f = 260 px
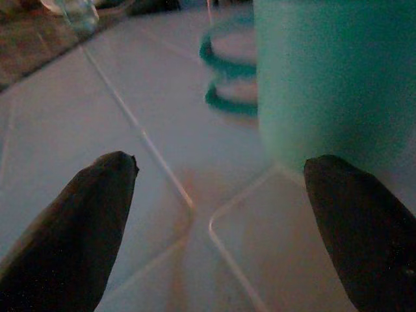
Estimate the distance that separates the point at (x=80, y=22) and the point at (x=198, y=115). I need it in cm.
About 49.1 cm
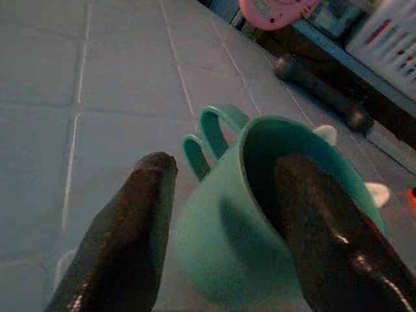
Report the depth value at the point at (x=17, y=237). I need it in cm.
About 13.1 cm
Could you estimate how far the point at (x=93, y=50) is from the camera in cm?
About 25.9 cm
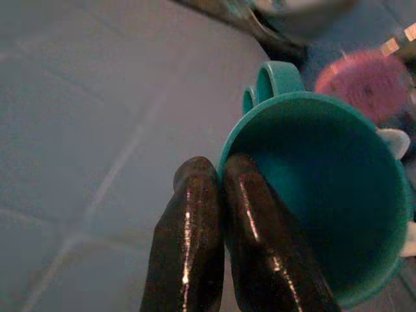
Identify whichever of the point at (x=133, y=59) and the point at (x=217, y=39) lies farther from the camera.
The point at (x=217, y=39)
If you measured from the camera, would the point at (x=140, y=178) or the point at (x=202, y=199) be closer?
The point at (x=202, y=199)
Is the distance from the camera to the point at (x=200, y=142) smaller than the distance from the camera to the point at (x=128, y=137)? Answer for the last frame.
Nope
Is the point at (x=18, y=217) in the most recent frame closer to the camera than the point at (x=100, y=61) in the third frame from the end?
Yep
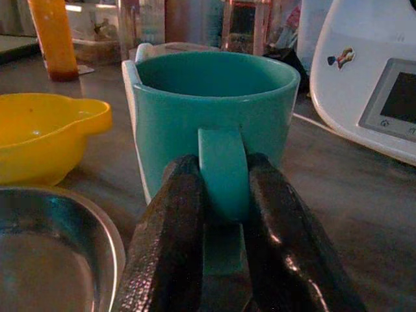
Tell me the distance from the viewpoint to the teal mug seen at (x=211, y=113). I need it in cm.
About 9.3 cm
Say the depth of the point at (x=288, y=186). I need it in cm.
About 7.2 cm
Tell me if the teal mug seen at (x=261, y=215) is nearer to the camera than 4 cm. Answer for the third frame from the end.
Nope
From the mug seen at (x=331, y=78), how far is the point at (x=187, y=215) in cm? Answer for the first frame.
About 9.1 cm
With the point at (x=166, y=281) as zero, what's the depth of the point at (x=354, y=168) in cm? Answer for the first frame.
About -2.8 cm
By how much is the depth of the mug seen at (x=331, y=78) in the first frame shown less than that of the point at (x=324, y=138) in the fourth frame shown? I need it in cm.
19.7 cm
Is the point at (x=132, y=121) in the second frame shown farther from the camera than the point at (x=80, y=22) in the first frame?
Nope
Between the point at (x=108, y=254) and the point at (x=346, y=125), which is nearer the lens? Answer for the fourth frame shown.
The point at (x=108, y=254)
